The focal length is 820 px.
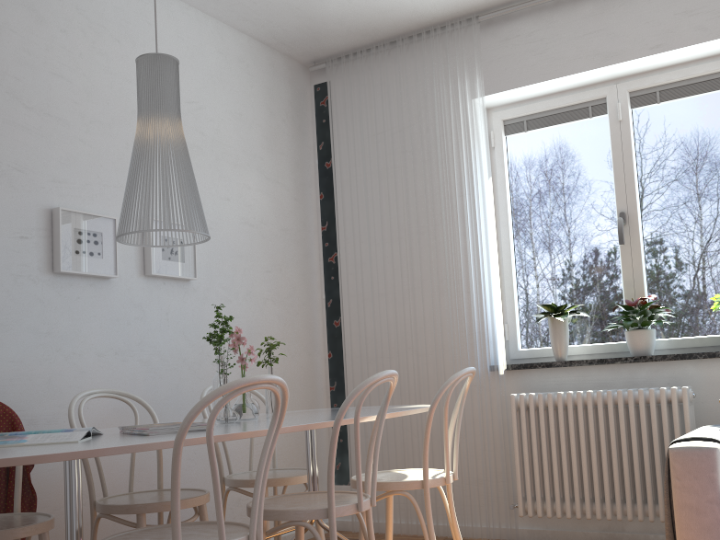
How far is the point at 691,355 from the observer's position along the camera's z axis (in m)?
3.91

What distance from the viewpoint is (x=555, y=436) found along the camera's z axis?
4035mm

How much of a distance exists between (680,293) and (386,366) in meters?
1.65

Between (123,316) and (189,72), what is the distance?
4.56ft

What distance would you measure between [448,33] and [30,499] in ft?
10.8

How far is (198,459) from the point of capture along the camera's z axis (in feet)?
13.1

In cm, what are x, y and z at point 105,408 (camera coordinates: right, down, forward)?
(-111, 61, 354)

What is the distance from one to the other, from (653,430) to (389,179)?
2.03 m

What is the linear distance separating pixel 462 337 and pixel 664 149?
1457 millimetres

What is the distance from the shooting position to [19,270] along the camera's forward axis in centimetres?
327

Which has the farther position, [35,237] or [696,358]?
[696,358]

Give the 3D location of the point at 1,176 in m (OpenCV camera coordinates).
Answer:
(-1.42, -0.37, 3.25)

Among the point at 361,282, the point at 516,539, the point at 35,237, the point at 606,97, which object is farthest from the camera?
the point at 361,282

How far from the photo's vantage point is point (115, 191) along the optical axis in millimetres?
3755

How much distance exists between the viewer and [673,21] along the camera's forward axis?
13.6 ft

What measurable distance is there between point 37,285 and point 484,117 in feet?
8.23

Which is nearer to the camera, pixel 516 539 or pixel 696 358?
pixel 696 358

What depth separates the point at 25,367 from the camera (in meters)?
3.23

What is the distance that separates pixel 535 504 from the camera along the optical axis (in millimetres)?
4089

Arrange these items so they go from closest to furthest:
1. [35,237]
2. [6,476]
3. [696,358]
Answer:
[6,476]
[35,237]
[696,358]

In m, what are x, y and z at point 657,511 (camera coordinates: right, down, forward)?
(1.40, 1.13, 3.78)

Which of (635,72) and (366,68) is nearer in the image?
(635,72)

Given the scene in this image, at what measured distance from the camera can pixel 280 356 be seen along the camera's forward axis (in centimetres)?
467
